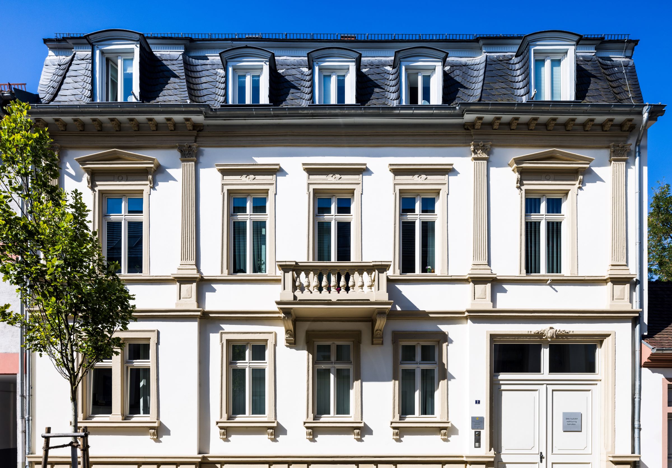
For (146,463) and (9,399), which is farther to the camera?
(9,399)

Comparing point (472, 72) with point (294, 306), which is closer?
point (294, 306)

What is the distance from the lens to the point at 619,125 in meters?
11.7

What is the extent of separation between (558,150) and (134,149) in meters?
9.53

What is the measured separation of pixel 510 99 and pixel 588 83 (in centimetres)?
196

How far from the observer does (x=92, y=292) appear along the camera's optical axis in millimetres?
8508

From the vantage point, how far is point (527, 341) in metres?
11.6

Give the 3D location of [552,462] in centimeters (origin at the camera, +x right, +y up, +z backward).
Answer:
(470, -496, -1134)

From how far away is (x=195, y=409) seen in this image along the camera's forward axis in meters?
11.2

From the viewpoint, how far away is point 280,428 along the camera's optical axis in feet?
37.3

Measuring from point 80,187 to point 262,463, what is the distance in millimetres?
7348

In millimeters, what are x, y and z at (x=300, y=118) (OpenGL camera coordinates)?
(-803, 2574, -11633)

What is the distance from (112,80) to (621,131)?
1168cm

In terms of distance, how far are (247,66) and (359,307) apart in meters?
6.14

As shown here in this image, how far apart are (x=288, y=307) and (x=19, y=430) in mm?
6591

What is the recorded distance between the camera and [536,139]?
11773 millimetres

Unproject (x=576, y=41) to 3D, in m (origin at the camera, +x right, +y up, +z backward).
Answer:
(5.48, 4.37, -11.88)

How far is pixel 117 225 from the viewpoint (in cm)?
1195

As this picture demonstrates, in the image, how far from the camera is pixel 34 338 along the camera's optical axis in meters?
8.57

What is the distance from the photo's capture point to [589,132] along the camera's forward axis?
11.8 meters
